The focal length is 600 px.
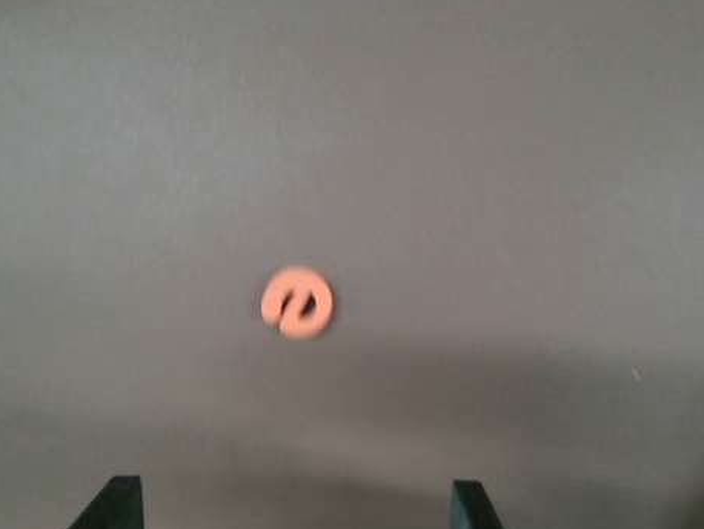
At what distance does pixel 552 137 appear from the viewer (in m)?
0.229

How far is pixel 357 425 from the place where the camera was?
23.1 cm

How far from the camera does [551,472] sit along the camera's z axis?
0.754 feet

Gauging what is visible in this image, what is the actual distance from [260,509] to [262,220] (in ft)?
0.374

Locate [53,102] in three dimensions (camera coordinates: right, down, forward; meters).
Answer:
(-0.117, -0.064, 0.232)

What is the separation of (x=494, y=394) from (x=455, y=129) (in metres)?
0.103

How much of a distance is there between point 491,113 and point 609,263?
7.3 cm

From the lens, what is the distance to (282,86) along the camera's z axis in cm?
23.0

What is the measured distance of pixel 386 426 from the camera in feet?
0.757

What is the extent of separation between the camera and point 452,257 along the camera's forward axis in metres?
0.230

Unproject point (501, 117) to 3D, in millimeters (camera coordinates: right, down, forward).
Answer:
(57, -56, 229)

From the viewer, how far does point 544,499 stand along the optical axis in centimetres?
23.0

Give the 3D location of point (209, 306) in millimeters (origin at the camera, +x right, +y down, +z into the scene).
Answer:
(-56, 17, 231)

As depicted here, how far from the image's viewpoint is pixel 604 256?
229mm

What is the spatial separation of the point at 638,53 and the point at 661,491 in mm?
169

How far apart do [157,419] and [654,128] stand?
222 millimetres

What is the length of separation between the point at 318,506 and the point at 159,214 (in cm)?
13.1

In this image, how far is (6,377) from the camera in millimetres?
233
